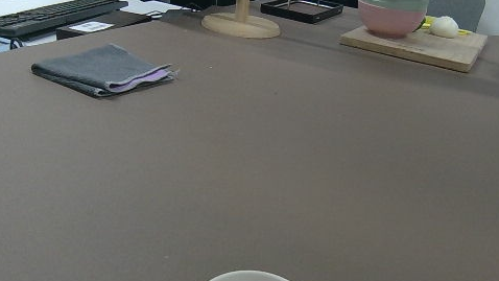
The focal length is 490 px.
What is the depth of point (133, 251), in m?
0.313
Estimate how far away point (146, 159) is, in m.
0.424
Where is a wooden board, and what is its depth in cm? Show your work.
Location: (456, 52)
Edges: (342, 44), (479, 53)
Apparent size = √((479 - 342)² + (53 - 44)²) = 137 px
Real size ≈ 25.9 cm
Depth = focal length × real size / apparent size = 490 × 25.9 / 137 = 92.6 cm
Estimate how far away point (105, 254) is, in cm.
30.7
